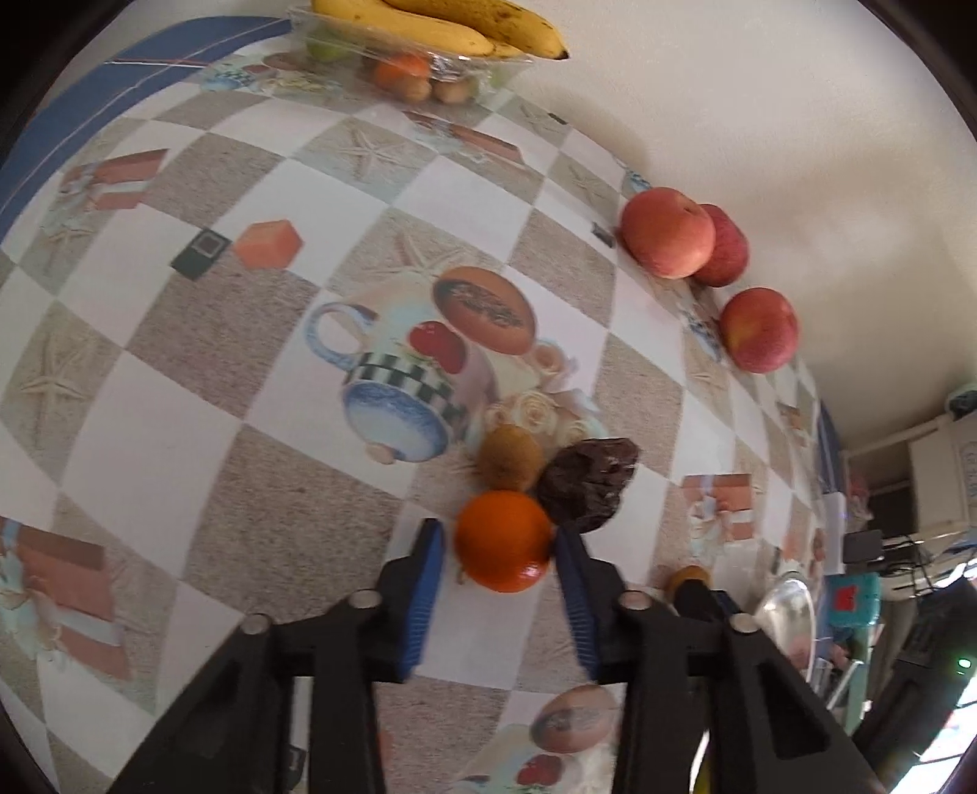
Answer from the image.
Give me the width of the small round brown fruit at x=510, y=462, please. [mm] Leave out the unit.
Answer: 24
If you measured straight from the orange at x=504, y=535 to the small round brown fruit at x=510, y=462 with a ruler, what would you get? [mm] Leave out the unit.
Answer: 29
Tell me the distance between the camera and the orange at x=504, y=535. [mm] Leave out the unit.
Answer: 113
